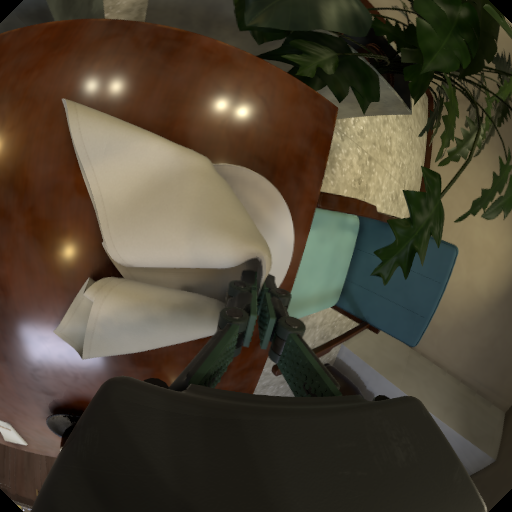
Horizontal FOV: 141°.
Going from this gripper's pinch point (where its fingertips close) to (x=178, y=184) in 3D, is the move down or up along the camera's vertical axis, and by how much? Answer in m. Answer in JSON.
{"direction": "up", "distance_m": 0.088}

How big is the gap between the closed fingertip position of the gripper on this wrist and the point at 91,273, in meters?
0.175

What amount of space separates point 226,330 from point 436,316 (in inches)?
122.32

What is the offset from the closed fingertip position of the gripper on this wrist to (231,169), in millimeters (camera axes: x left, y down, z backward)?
(25, -117, -27)

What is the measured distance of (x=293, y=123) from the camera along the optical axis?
0.742ft

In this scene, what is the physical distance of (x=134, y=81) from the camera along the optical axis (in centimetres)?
12.6

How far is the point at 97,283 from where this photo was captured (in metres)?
0.144

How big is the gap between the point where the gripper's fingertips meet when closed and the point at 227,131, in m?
0.168

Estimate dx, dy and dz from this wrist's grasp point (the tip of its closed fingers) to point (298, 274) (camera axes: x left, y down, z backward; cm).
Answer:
(-14.9, 3.5, -55.5)

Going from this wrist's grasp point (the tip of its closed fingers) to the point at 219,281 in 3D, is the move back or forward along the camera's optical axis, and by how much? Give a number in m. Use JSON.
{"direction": "forward", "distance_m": 0.040}

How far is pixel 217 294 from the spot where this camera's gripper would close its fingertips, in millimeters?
60

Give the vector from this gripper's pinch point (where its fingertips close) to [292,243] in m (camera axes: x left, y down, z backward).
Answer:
(-0.047, -0.046, -0.099)

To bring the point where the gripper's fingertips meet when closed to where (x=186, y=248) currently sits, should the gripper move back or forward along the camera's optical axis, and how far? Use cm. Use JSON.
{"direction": "back", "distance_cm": 2.5}

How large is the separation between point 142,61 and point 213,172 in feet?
0.493

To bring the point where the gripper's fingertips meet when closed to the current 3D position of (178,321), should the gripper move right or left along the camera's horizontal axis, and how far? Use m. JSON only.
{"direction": "left", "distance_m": 0.061}

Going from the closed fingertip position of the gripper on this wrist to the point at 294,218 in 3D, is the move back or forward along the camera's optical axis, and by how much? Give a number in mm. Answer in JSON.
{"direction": "forward", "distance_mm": 112}

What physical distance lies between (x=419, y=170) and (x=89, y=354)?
3304mm

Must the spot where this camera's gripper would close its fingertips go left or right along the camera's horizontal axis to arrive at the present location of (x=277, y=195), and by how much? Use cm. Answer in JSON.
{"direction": "right", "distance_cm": 2.4}

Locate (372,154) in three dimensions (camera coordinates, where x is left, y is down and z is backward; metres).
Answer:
(-0.987, -0.860, -1.431)

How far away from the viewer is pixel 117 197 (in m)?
0.154
